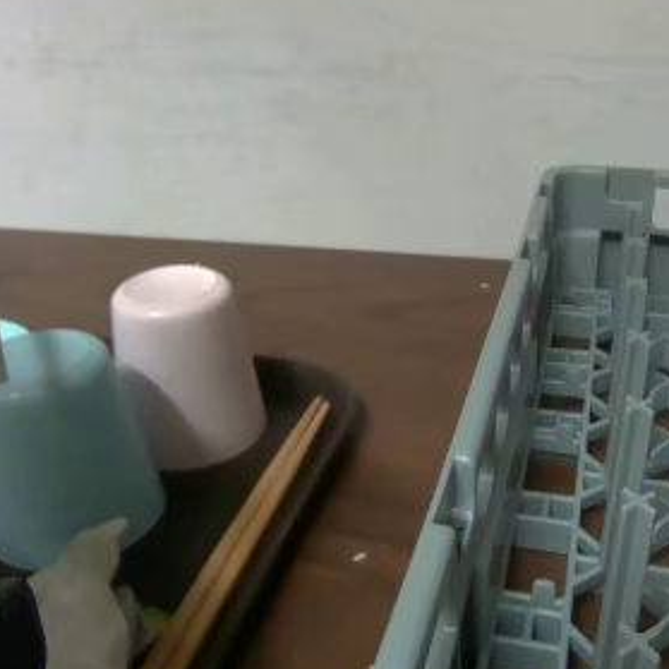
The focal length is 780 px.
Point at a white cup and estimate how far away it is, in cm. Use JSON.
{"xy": [190, 363], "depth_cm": 36.5}
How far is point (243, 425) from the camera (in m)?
0.395
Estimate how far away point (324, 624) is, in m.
0.306
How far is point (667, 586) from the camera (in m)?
0.306
